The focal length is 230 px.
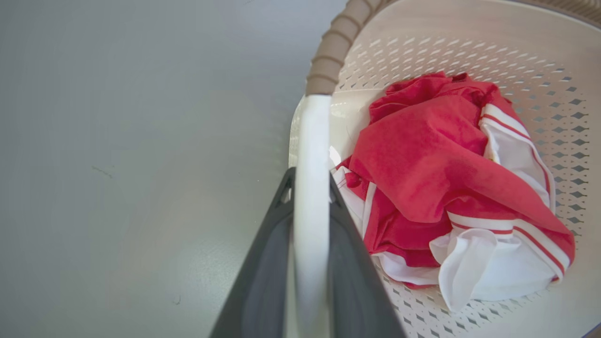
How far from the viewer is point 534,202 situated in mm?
158

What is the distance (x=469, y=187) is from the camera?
0.17 m

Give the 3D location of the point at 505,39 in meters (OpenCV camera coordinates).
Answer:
(0.152, -0.090, 0.161)

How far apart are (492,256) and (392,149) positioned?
0.10 m

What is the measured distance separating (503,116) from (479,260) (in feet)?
0.38

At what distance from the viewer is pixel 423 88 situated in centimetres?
19.4

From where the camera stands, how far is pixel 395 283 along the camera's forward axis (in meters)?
0.19

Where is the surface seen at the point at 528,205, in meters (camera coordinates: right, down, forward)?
(0.165, 0.032, 0.158)

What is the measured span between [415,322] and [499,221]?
96 millimetres

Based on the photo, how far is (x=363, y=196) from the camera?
197mm

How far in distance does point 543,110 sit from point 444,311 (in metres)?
0.20

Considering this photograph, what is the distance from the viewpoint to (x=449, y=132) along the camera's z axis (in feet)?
0.54

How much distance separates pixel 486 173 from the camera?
15.9cm

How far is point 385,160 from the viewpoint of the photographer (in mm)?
172

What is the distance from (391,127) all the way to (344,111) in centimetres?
5.4

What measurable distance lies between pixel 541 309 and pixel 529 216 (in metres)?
0.07

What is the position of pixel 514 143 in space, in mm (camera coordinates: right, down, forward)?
(173, -15, 178)

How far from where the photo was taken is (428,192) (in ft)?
0.56
